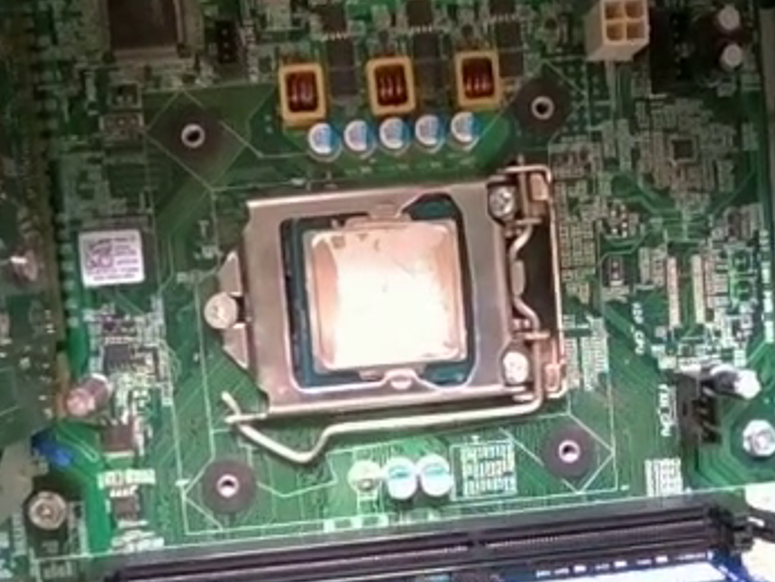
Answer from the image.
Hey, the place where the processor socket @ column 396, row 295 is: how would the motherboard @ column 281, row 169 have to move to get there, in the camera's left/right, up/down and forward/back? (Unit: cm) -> right 2.4; down 2.7; back 0.0
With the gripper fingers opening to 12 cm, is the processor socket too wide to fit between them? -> No
